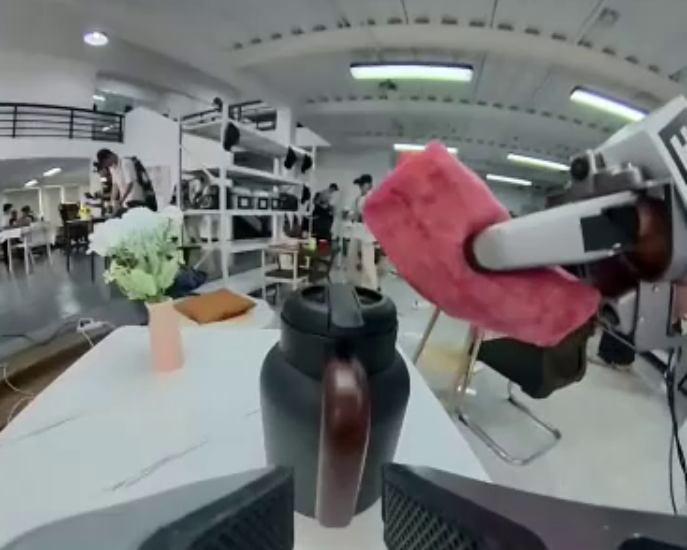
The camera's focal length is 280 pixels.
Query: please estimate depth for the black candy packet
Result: This photo doesn't show any black candy packet.
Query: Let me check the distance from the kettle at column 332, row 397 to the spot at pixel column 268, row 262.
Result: Around 307cm.
